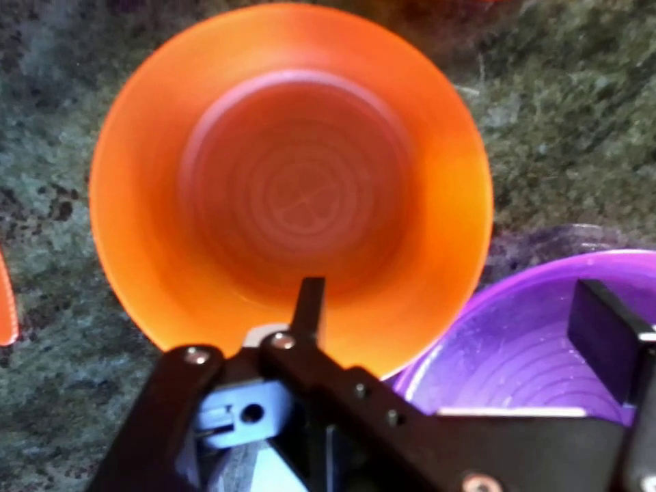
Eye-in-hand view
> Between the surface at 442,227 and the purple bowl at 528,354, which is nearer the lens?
The surface at 442,227 is closer.
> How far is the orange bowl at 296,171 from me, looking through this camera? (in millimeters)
It's roughly 192 millimeters from the lens.
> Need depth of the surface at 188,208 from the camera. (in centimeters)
About 19.2 centimeters.
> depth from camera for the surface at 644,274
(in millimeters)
Depth: 194 millimeters.
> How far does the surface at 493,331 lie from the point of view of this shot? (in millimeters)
It's about 209 millimeters away.
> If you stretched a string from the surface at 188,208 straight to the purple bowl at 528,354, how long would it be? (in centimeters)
15.4 centimeters or so.
